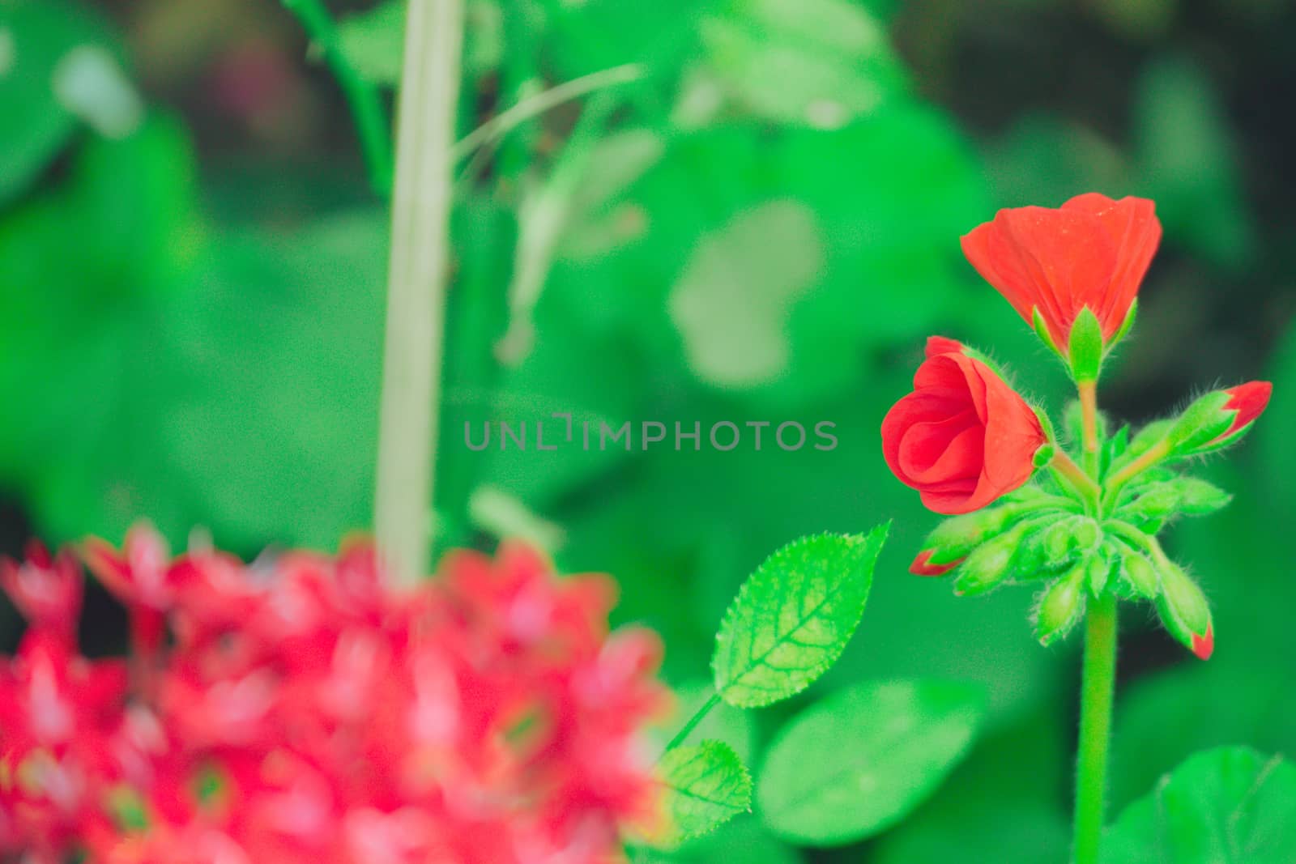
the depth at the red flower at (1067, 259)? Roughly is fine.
About 21 cm from the camera.
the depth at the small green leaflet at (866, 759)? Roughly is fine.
About 23 cm from the camera.
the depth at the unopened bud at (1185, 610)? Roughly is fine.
About 21 cm from the camera.
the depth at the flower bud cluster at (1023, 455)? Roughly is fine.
About 20 cm from the camera.
